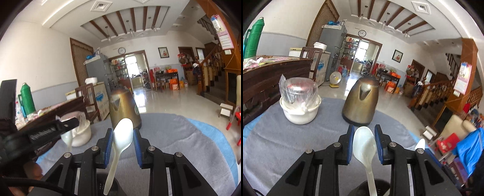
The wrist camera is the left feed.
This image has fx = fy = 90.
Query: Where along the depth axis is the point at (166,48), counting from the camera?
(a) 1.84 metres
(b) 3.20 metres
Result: (b)
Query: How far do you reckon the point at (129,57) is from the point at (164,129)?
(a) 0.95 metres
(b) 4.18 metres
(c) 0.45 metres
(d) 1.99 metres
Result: (b)
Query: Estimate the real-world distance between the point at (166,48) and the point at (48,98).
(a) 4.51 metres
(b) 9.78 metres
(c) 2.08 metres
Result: (a)
